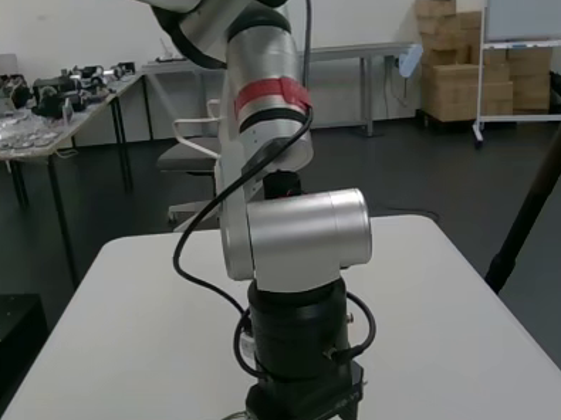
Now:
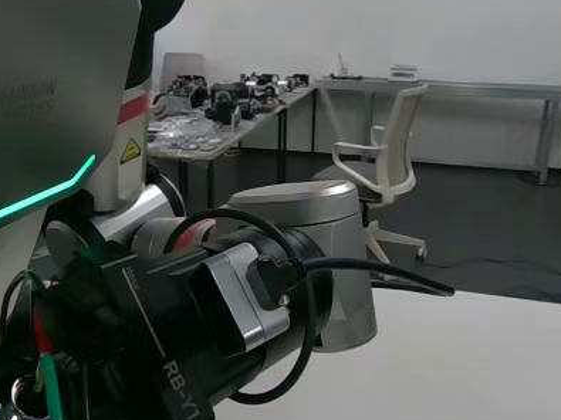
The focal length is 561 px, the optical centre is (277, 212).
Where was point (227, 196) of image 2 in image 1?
[72, 199]
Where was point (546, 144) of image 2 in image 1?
[367, 98]
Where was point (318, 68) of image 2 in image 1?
[142, 56]
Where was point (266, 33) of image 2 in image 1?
[80, 24]
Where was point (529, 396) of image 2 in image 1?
[396, 288]
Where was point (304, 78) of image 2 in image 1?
[130, 66]
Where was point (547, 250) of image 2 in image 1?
[386, 191]
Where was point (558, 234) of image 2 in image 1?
[392, 176]
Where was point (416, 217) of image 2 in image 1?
hidden
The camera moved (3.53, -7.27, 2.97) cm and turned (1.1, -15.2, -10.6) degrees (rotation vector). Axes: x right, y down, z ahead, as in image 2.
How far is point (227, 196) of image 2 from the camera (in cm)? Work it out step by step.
Same point in image 1: (72, 199)
Lens distortion: small
With the camera's turn undone = (72, 199) rotated by (-1.1, 15.2, 10.6) degrees = (233, 188)
Disparity in y = 188 - 196 = -8 px, too small to triangulate
Depth by eye ≈ 407.8 cm
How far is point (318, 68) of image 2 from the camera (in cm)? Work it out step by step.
Same point in image 1: (142, 56)
Lens distortion: small
With the camera's turn undone = (142, 56) rotated by (-1.1, 15.2, 10.6) degrees = (322, 63)
Disparity in y = 63 - 68 = -5 px, too small to triangulate
Depth by eye ≈ 501.4 cm
